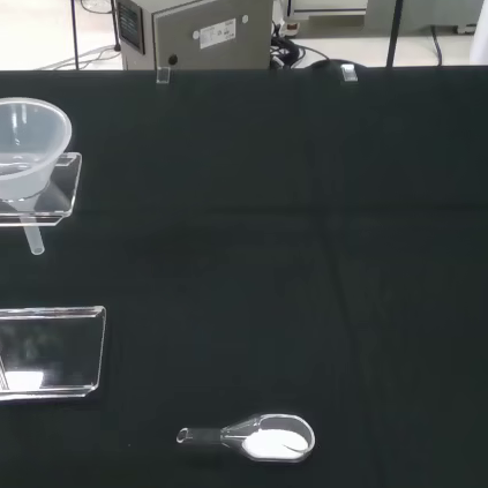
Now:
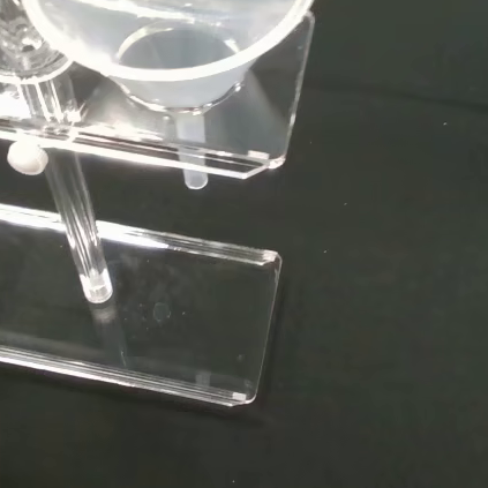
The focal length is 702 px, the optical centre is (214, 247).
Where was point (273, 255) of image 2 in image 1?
[101, 308]
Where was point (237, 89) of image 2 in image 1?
[45, 189]
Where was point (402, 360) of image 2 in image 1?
[185, 352]
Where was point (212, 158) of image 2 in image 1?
[39, 217]
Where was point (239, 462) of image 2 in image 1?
[91, 424]
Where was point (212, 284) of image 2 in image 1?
[63, 333]
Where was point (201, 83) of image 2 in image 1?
[24, 182]
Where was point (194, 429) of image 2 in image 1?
[60, 413]
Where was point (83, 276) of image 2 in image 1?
out of view
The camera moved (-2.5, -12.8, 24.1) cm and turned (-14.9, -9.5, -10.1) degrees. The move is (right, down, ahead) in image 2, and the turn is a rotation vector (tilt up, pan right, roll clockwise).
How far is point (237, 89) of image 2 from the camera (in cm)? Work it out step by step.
In image 1: (45, 189)
Lens distortion: small
With the camera's turn undone = (45, 189) rotated by (14.9, 9.5, 10.1) degrees = (188, -19)
Parallax in y = -19 - 89 = -108 px
Pixels from centre = -19 - 247 = -266 px
Depth = (focal length * move down - pixels from centre * move ahead) / parallax = (702 * (-12.8) - (-266) * 24.1) / (-108) = (-8985.6 - (-6410.6)) / (-108) = -2575 / (-108) = 23.8 cm
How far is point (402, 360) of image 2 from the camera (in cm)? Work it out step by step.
In image 1: (185, 352)
Lens distortion: small
With the camera's turn undone = (185, 352) rotated by (14.9, 9.5, 10.1) degrees = (300, 173)
Parallax in y = 173 - 360 = -187 px
Pixels from centre = 173 - 247 = -74 px
Depth = (focal length * move down - pixels from centre * move ahead) / parallax = (702 * (-12.8) - (-74) * 24.1) / (-187) = (-8985.6 - (-1783.4)) / (-187) = -7202.2 / (-187) = 38.5 cm
